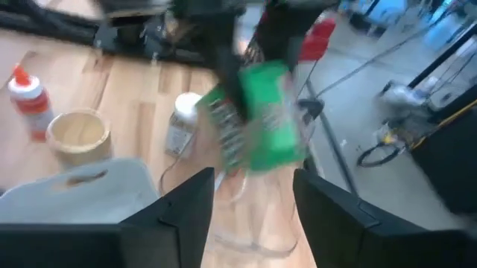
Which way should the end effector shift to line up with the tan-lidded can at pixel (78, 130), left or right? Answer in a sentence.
To reach the tan-lidded can at pixel (78, 130), the hand has to go left.

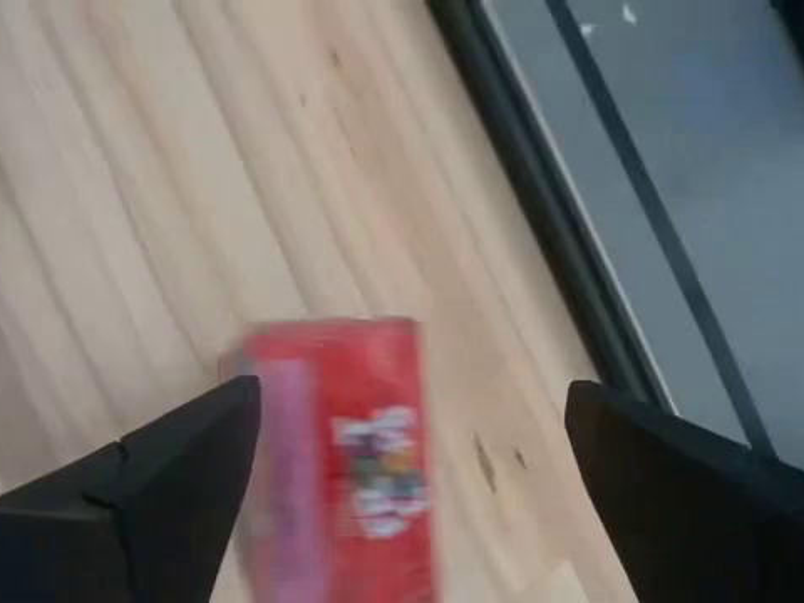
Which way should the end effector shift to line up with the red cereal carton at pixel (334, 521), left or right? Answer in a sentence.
To reach the red cereal carton at pixel (334, 521), the hand has to go left.

